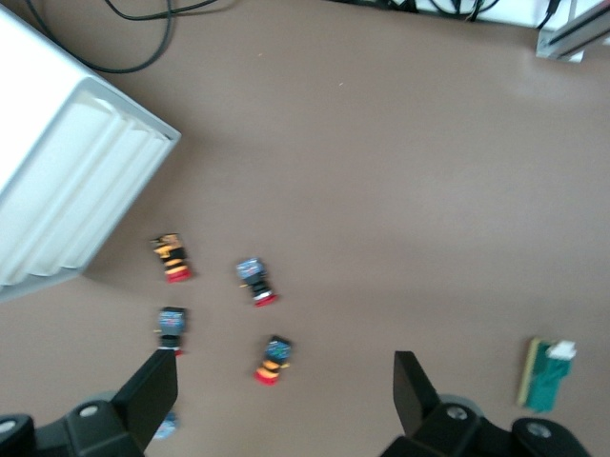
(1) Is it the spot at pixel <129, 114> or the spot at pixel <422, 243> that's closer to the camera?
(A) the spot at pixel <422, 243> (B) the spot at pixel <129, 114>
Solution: (B)
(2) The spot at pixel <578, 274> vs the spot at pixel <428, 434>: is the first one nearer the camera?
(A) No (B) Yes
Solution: (A)
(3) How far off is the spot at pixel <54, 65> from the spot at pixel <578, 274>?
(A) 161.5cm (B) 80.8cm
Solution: (B)
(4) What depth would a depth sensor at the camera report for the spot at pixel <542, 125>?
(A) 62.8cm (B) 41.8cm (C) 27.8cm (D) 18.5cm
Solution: (A)
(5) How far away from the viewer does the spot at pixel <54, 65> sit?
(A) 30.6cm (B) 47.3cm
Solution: (A)
